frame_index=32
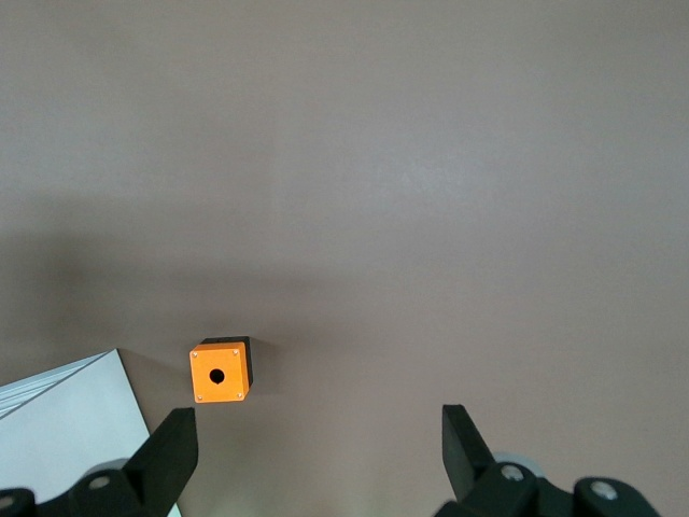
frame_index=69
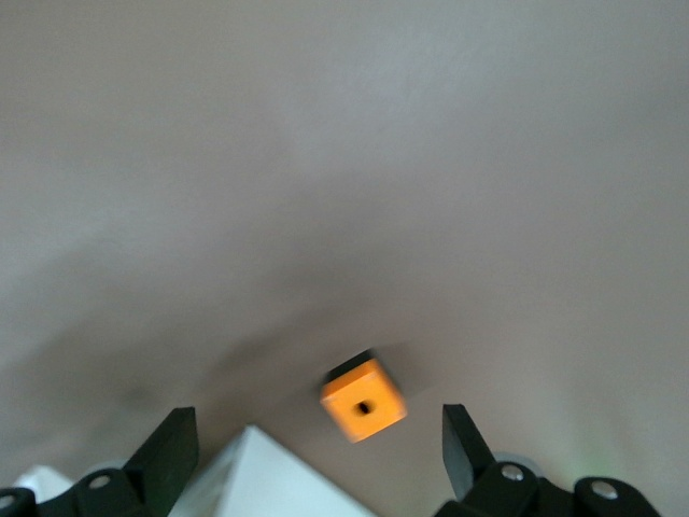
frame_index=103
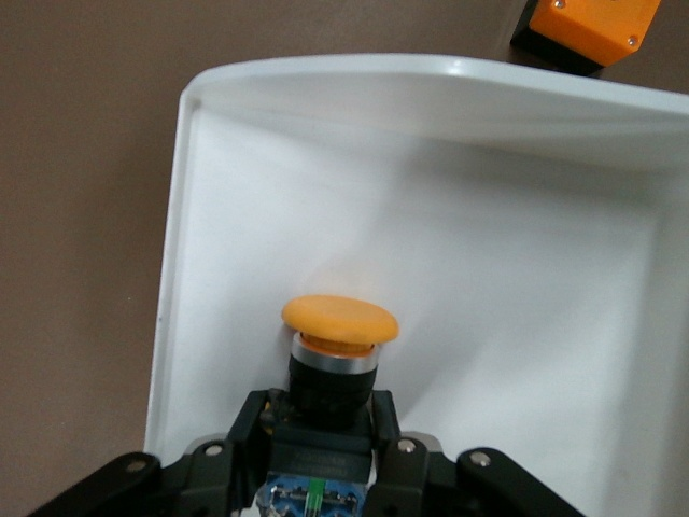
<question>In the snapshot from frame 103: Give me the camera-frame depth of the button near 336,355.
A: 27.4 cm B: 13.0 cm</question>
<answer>B</answer>
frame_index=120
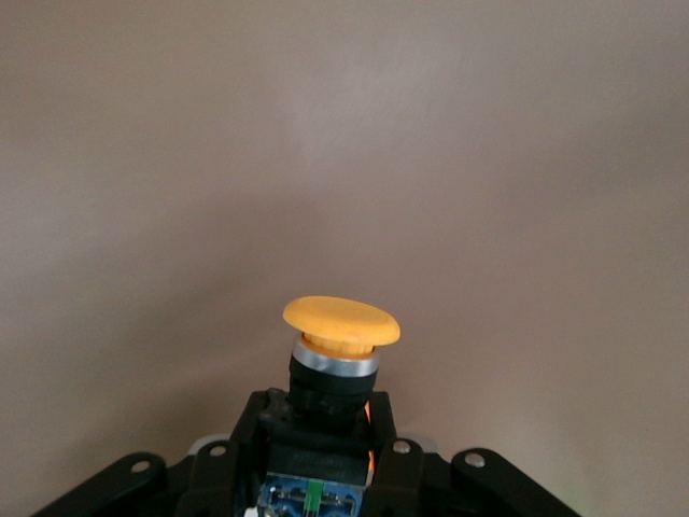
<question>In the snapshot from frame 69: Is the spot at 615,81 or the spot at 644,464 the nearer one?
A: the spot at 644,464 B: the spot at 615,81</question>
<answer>B</answer>
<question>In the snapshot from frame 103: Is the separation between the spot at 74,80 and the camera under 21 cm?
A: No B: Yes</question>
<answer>A</answer>
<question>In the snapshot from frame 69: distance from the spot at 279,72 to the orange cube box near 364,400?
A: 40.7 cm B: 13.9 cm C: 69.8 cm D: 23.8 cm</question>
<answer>A</answer>
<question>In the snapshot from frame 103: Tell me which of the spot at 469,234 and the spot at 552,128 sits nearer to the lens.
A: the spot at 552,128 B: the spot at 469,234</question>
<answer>A</answer>
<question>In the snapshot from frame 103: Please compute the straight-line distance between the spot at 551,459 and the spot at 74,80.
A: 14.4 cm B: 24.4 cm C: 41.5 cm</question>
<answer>C</answer>
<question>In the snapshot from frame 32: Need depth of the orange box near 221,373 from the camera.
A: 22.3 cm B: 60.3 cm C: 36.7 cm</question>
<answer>B</answer>
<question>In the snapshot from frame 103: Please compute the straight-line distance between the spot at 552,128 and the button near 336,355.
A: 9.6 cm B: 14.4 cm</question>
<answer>A</answer>
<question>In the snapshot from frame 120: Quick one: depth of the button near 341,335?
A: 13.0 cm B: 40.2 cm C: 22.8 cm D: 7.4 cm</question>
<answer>A</answer>
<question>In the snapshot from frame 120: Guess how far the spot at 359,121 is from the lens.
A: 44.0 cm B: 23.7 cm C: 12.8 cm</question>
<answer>A</answer>
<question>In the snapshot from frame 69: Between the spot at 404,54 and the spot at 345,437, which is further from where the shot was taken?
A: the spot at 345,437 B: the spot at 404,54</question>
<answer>A</answer>
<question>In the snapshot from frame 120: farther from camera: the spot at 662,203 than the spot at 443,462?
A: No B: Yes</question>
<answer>B</answer>
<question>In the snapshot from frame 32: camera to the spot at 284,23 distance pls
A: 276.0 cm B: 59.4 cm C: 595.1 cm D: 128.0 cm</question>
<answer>B</answer>
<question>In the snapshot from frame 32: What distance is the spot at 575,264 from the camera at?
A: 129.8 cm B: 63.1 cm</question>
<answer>B</answer>
